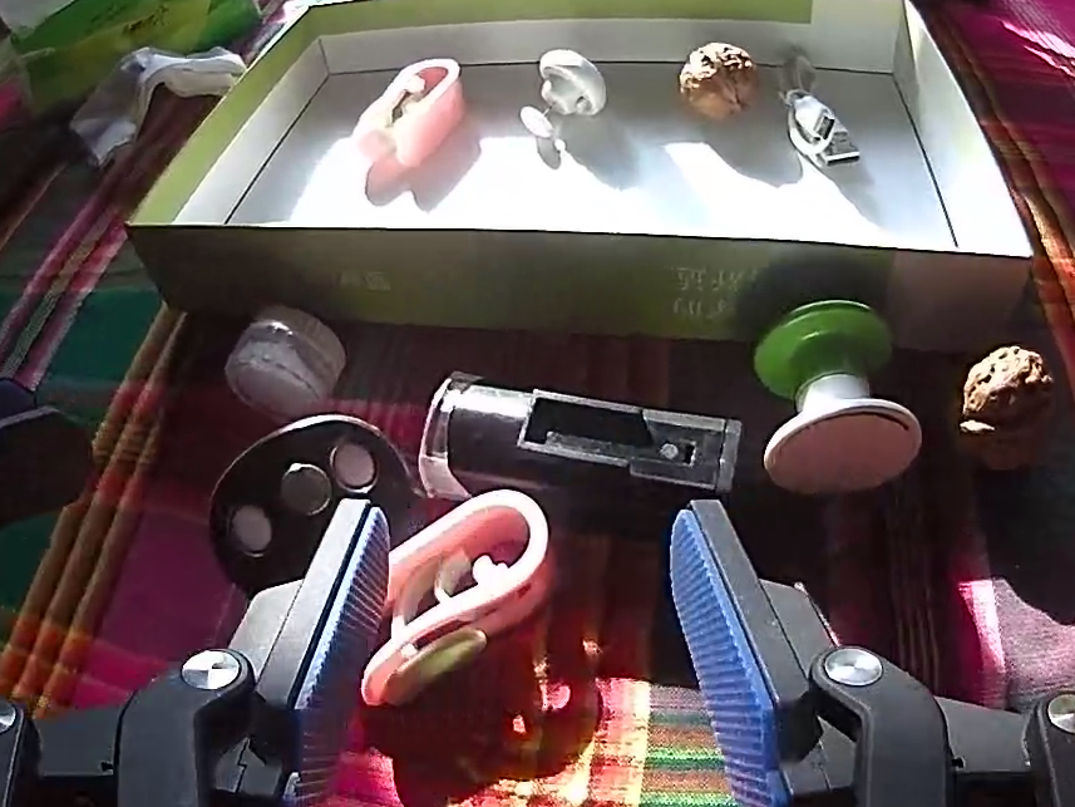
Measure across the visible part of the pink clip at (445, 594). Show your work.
True size ~ 2.6 cm
Opposite edges: (408, 540), (483, 649)
Size in pixels = sqrt((483 - 408)**2 + (649 - 540)**2) = 132 px
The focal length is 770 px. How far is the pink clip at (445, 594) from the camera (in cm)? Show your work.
Distance = focal length * true size / size in pixels = 770 * 2.6 / 132 = 15.2 cm
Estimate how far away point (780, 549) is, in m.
0.154
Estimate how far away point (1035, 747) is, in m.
0.060
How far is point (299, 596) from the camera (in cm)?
9.2
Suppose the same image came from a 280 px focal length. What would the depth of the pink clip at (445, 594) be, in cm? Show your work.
Distance = focal length * true size / size in pixels = 280 * 2.6 / 132 = 5.5 cm
